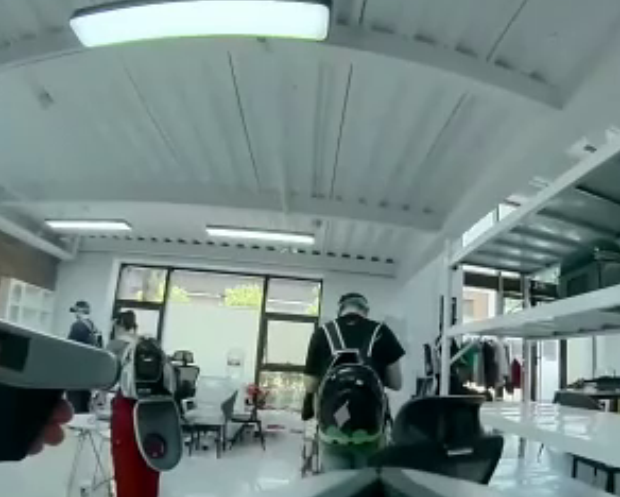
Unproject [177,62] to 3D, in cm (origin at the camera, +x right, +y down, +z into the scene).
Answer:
(-84.8, -116.4, 193.2)

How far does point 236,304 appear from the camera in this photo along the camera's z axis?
4.538 meters

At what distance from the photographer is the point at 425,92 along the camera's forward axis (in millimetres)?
1885

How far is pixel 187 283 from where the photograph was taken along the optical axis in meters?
4.575

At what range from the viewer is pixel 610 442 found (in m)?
0.486

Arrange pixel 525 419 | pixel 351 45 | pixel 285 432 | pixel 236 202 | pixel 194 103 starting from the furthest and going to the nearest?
pixel 285 432, pixel 236 202, pixel 194 103, pixel 351 45, pixel 525 419

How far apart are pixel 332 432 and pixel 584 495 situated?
46.79 inches

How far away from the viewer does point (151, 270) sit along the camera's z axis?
4.636 metres

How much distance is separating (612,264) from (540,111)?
1.177 meters

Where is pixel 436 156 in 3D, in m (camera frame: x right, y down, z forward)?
(0.980, -0.773, 2.447)

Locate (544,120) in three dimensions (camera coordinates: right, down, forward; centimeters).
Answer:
(137.2, -86.1, 161.8)

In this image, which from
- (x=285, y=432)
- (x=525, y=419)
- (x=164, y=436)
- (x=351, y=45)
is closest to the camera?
(x=525, y=419)

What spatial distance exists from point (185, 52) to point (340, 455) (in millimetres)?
2444

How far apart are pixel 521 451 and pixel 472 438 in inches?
45.10

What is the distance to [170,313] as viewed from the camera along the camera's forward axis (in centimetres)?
449.7

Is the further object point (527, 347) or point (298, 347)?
point (298, 347)

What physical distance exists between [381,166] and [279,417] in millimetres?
3516

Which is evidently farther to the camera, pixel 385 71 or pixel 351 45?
pixel 385 71

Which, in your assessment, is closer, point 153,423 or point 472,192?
point 153,423

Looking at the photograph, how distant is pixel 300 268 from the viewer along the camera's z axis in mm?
4603

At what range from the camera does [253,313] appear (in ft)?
14.809

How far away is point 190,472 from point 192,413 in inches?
37.22

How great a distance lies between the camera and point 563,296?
95.3 cm
